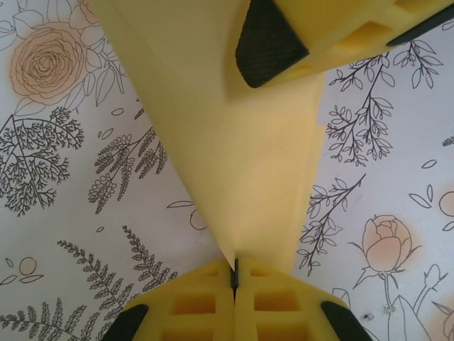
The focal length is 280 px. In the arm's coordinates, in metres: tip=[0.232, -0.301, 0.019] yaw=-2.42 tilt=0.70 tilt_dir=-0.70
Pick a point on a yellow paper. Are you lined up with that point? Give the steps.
Yellow paper: at (242, 145)
Spot straight below the gripper: (236, 270)
Gap right in the image ≈ 0.004 m
Gap up in the image ≈ 0.044 m
Image right, in the arm's axes = (cos(yaw), sin(yaw)) = (cos(-2.42), sin(-2.42)) = (-0.751, -0.661)
Image up, in the arm's axes = (-sin(yaw), cos(yaw)) = (0.661, -0.751)
Move = gap right × image right + gap up × image up = 0.004 × (-0.751, -0.661) + 0.044 × (0.661, -0.751) = (0.026, -0.036) m
Target = tip + move = (0.232, -0.301) + (0.026, -0.036) = (0.258, -0.337) m
Length of the move = √(0.026² + (-0.036)²) = 0.044 m
Lined up (within 0.02 m)? 0.044 ≥ 0.02, so no
